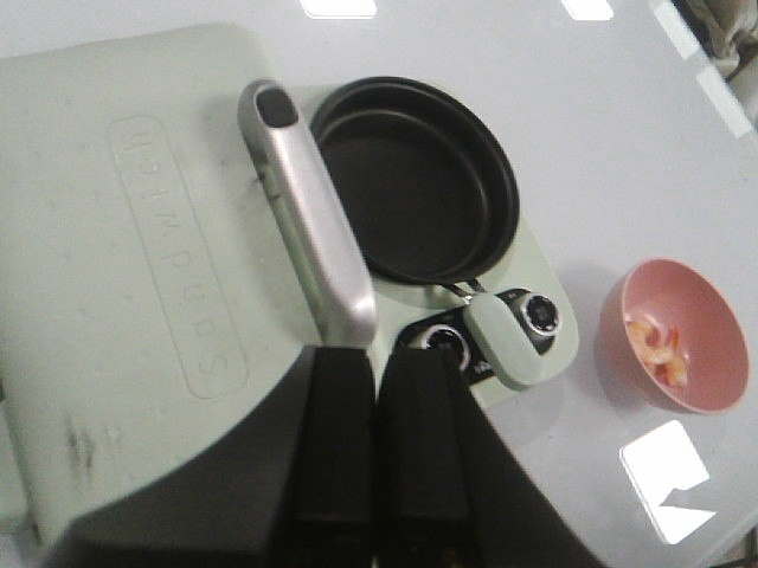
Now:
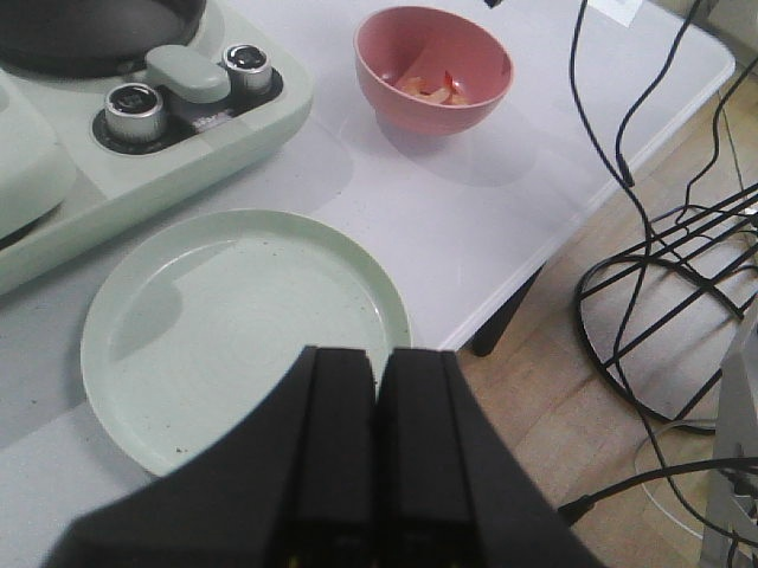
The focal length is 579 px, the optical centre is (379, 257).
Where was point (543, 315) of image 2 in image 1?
hidden
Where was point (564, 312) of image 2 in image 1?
hidden
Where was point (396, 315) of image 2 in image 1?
out of view
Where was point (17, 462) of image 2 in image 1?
out of view
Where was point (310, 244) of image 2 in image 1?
hidden
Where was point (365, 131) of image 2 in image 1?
[582, 362]
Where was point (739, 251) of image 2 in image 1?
out of view
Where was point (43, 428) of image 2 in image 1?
out of view
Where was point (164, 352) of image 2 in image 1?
out of view
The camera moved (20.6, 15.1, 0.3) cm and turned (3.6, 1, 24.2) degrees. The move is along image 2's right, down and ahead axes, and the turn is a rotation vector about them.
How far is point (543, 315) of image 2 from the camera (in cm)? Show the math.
Match in image 1: hidden, so can't triangulate
Depth ≈ 139.8 cm
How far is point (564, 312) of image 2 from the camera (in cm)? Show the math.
Match in image 1: hidden, so can't triangulate
Depth ≈ 141.3 cm
